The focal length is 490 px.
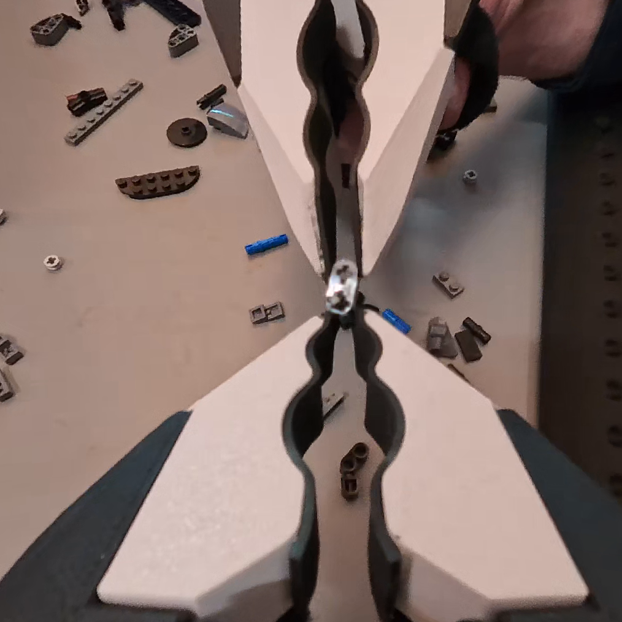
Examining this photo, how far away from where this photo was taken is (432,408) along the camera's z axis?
0.09 metres

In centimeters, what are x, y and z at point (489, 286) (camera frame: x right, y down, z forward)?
(9.7, -1.1, 26.2)

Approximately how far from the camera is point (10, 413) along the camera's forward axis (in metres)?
0.23

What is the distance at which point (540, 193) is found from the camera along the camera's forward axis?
296 millimetres

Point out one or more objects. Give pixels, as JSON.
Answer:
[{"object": "small black pin", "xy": [350, 313]}]

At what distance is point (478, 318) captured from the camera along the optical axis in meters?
0.25

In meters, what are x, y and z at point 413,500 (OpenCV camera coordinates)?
(0.016, 0.030, 0.072)

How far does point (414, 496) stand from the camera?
73 mm

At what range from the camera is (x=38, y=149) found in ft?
1.07

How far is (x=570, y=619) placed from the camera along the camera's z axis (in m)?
0.05

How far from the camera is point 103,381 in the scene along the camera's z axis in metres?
0.24
